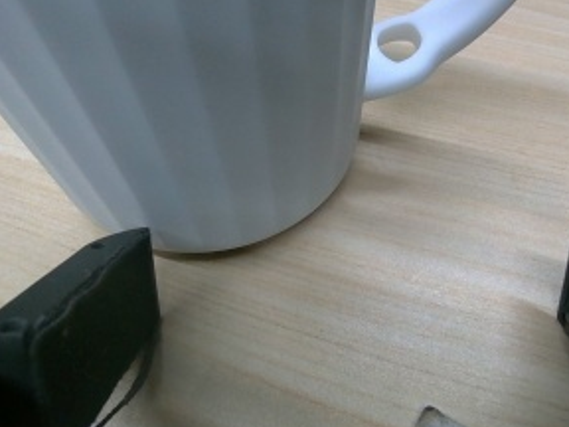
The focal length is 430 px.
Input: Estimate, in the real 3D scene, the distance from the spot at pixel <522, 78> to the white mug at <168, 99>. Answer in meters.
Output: Roughly 0.128 meters in a straight line.
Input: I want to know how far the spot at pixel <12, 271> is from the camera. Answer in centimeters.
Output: The depth is 11.2 centimeters.
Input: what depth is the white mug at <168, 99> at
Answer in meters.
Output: The camera is 0.068 meters from the white mug at <168, 99>.
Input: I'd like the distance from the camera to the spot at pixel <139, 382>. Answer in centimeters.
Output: Approximately 9.3 centimeters.
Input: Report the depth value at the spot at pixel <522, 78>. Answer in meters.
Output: About 0.142 meters from the camera.
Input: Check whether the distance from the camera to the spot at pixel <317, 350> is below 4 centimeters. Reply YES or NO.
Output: NO
